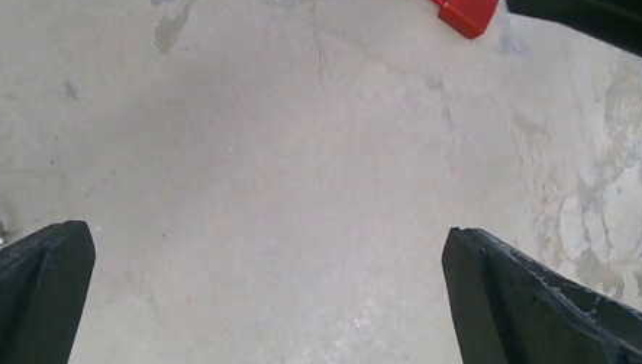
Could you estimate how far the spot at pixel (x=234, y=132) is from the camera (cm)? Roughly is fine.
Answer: It's roughly 36 cm from the lens.
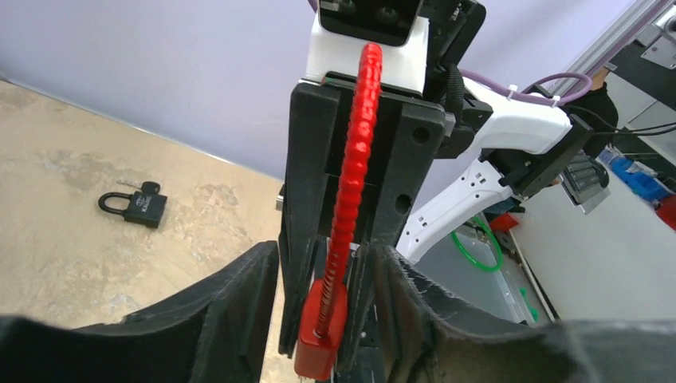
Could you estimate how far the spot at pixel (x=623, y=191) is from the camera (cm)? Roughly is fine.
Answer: It's roughly 233 cm from the lens.
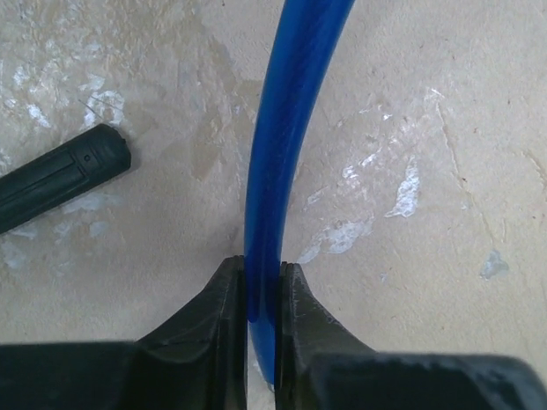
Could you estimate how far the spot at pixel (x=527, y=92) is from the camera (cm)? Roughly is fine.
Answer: It's roughly 18 cm from the lens.
